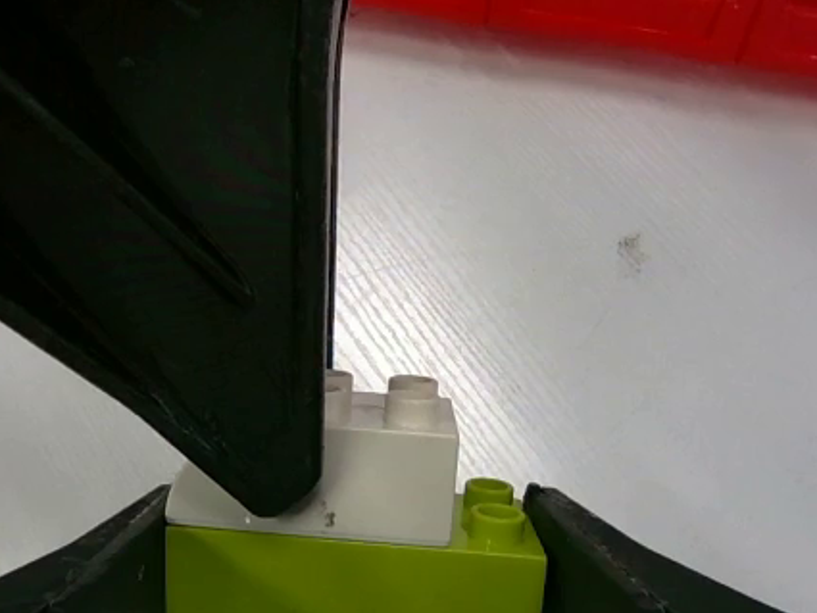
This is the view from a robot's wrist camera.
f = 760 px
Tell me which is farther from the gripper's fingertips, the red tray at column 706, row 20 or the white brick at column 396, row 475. red tray
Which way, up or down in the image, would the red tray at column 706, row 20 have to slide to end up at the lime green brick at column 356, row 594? down
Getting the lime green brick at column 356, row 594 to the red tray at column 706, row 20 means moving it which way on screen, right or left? right
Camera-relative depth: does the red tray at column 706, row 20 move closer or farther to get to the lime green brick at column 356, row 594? closer
